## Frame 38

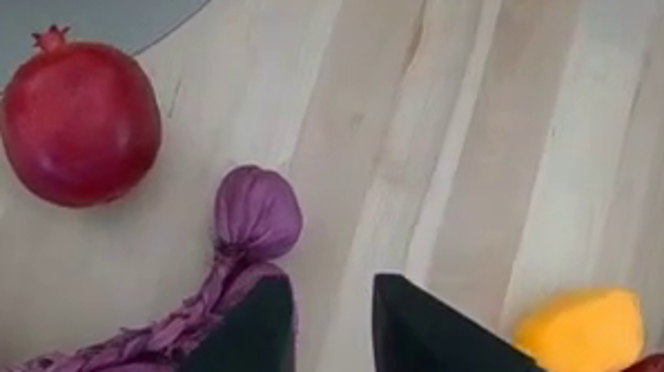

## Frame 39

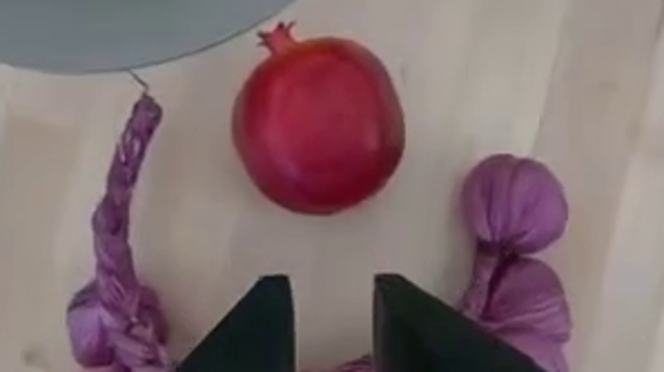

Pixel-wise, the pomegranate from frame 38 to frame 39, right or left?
right
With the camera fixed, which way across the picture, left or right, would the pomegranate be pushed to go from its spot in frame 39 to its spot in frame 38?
left
